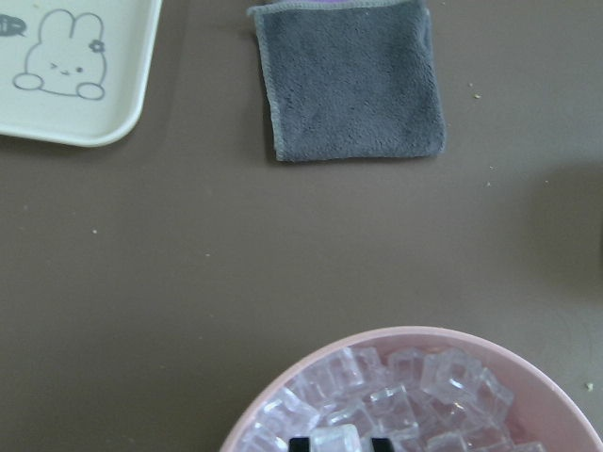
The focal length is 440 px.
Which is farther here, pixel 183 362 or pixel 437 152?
pixel 437 152

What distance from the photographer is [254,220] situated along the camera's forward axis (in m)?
0.301

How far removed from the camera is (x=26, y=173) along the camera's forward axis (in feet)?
0.950

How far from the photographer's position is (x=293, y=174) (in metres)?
0.309

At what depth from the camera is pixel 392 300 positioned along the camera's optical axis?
0.302 m

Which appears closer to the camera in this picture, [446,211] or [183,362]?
[183,362]

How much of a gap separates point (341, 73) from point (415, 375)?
0.683 feet

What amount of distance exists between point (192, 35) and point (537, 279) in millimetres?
307

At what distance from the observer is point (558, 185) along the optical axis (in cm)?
32.9

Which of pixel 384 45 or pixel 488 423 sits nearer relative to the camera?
pixel 488 423

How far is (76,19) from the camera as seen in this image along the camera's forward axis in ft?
1.010

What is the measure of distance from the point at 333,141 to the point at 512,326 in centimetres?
18.2

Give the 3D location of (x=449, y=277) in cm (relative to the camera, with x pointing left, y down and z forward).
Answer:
(-10.4, 3.8, 30.9)

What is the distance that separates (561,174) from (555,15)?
0.134 metres

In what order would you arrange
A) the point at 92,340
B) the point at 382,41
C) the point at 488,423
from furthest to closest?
1. the point at 382,41
2. the point at 92,340
3. the point at 488,423

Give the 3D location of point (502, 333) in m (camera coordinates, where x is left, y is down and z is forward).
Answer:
(-0.141, 0.077, 0.307)

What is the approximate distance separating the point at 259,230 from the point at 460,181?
0.152 meters

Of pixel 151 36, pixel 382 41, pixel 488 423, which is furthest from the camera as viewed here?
pixel 382 41

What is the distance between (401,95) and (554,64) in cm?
13.7

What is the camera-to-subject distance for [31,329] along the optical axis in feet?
0.904

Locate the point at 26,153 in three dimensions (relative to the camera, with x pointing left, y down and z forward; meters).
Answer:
(0.185, -0.047, 0.291)

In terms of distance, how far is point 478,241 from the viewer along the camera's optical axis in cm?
31.6

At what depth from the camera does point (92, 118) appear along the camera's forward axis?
298 millimetres
